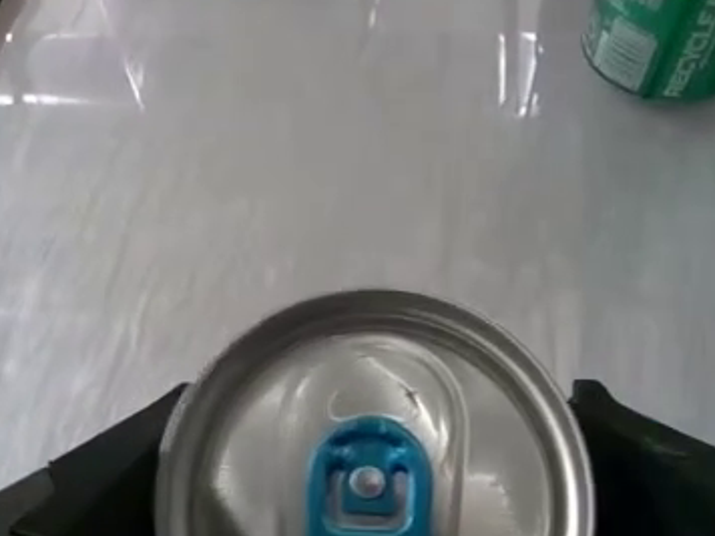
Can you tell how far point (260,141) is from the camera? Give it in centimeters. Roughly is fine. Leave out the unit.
29

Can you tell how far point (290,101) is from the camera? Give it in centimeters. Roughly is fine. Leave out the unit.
30

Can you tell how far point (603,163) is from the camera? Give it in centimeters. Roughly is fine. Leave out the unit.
26

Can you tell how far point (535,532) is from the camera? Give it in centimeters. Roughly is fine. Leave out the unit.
8

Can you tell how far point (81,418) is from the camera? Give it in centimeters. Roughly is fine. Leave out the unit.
23

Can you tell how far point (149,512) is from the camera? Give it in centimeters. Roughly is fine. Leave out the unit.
8

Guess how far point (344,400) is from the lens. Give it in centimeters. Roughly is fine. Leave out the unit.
9

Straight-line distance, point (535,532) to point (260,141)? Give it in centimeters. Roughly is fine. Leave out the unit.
23

